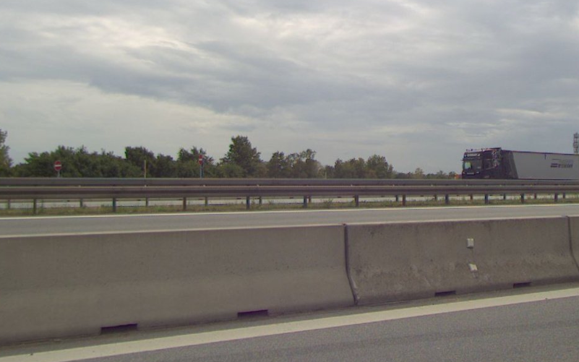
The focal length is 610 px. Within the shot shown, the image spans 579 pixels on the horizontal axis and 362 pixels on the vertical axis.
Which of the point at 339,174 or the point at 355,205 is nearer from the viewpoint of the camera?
the point at 355,205

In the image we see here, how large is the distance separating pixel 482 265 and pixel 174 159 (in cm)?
5938

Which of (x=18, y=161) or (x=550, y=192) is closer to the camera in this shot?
(x=550, y=192)

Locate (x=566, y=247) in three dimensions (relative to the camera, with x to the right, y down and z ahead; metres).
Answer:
(2.63, 0.61, 5.59)

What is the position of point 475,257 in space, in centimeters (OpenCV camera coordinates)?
(229, 90, 733)

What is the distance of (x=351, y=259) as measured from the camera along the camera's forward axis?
260 inches

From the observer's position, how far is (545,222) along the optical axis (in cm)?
577

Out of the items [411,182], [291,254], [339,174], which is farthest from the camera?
[339,174]

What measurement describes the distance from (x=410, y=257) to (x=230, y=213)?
9579 mm

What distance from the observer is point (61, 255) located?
5.46m

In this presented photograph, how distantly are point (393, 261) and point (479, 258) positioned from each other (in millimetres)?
1275

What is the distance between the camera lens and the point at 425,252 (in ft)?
23.1

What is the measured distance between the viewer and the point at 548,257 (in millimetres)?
5721

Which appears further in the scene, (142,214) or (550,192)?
(142,214)

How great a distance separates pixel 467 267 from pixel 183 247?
3.44 metres

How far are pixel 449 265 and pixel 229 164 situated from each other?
71327 mm

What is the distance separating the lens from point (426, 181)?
72.1 feet

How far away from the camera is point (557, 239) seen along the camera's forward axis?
5653 mm

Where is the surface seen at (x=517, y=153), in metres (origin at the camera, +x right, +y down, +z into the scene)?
(19.82, -2.26, 51.24)

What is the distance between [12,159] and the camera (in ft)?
200

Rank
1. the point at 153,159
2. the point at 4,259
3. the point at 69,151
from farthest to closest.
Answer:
the point at 153,159 → the point at 69,151 → the point at 4,259

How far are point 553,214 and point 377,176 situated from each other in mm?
15693

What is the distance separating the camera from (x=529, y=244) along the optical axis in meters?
7.74
